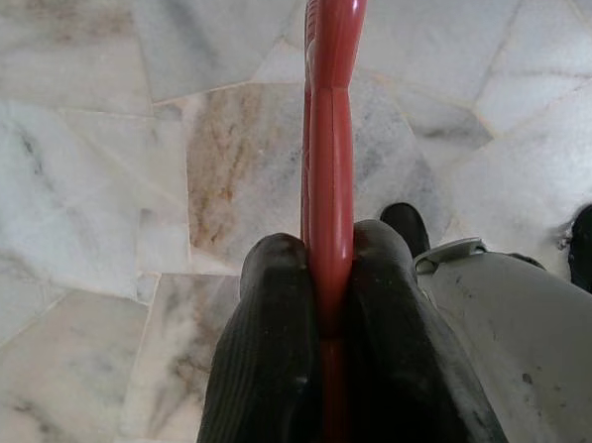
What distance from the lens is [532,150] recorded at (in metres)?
0.592

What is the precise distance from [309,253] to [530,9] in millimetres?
673

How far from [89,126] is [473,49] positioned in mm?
633

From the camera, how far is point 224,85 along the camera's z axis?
644 millimetres

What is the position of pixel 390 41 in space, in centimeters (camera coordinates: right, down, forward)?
(14.1, -27.0, 59.7)

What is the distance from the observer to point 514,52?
1.903 ft

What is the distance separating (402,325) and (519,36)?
0.664m

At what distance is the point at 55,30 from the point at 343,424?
2.718 feet

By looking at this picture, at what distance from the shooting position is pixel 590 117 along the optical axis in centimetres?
57.8

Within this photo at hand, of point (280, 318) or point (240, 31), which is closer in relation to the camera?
point (280, 318)

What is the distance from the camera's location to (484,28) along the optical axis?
0.581m

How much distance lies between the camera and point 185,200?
0.676 metres

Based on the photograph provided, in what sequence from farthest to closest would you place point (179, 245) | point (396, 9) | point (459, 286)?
point (179, 245) → point (396, 9) → point (459, 286)

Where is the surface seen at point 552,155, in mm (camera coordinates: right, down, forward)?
(379, -98, 589)

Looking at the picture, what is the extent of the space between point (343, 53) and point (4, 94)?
0.851m

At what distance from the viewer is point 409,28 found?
59.2 centimetres

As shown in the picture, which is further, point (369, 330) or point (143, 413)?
point (143, 413)

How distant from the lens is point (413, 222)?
24.02 inches

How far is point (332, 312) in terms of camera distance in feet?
0.235

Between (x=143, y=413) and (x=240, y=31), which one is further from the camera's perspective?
(x=143, y=413)

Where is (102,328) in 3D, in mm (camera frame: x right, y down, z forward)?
(-354, 196, 727)

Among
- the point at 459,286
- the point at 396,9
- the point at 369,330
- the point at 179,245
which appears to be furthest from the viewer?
the point at 179,245

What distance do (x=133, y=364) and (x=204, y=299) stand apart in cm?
19.1
